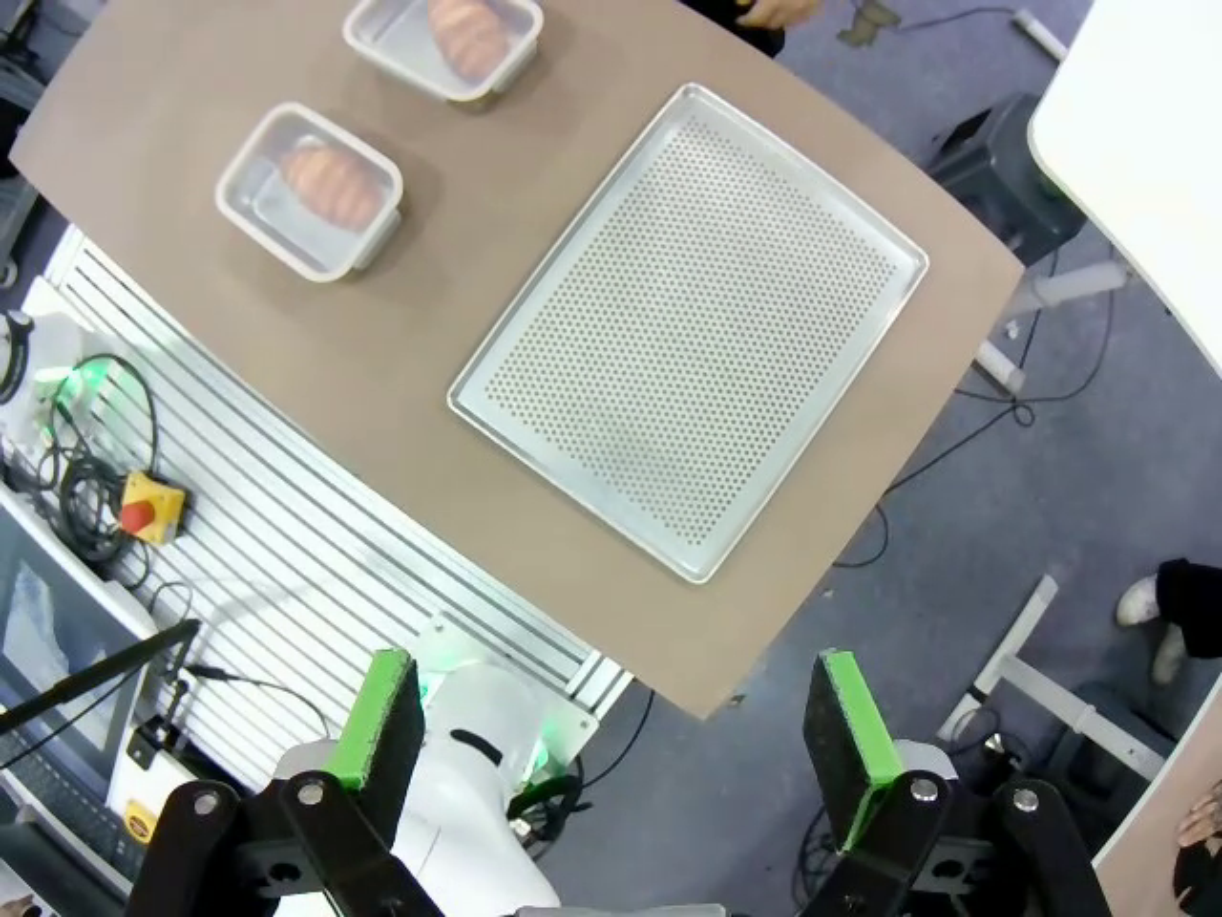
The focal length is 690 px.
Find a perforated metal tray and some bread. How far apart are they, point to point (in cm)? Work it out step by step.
Perforated metal tray: pixel (663, 367), depth ≈ 65.0 cm
Bread: pixel (329, 180), depth ≈ 59.3 cm
Difference across the image ≈ 37.1 cm
Depth difference = 65.0 - 59.3 = 5.7 cm
Total distance = √(difference across the image² + depth difference²) = √(37.1² + 5.7²) = 37.5 cm
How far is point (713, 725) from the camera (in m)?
1.606
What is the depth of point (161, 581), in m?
0.811
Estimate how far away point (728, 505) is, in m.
0.658
